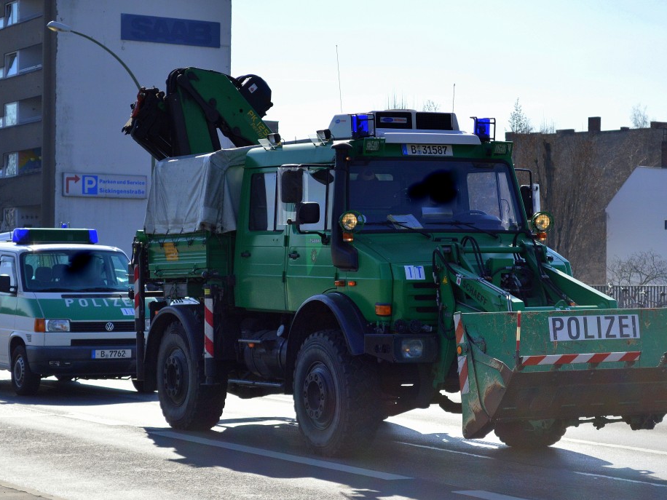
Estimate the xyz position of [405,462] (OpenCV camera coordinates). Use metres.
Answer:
(0.63, 1.85, 10.29)

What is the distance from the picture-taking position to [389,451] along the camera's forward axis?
36.2 feet

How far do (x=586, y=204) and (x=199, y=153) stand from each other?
60710 mm

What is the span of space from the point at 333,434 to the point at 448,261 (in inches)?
69.5

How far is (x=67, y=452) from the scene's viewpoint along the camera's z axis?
10.9 metres

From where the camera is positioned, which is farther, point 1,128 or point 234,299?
point 1,128

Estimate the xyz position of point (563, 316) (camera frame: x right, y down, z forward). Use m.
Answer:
(1.70, 0.49, 8.78)

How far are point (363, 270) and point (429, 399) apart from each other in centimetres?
122

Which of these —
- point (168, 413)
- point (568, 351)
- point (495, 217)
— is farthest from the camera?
point (168, 413)

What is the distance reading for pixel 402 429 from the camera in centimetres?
1292

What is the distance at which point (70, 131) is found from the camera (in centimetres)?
5667

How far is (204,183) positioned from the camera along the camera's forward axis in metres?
12.2

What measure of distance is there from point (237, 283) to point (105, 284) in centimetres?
584

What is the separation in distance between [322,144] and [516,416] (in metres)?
3.43

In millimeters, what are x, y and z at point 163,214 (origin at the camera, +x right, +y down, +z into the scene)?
(-1883, -395, 13197)

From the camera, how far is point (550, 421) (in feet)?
35.8

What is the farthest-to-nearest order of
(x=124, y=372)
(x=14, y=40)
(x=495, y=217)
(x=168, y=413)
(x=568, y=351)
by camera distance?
1. (x=14, y=40)
2. (x=124, y=372)
3. (x=168, y=413)
4. (x=495, y=217)
5. (x=568, y=351)

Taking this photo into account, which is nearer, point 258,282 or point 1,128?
point 258,282

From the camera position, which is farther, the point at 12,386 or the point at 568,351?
the point at 12,386

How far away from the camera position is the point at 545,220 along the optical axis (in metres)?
10.9

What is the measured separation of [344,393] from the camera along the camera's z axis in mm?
9875

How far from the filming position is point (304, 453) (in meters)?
10.9

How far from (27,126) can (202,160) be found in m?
49.0
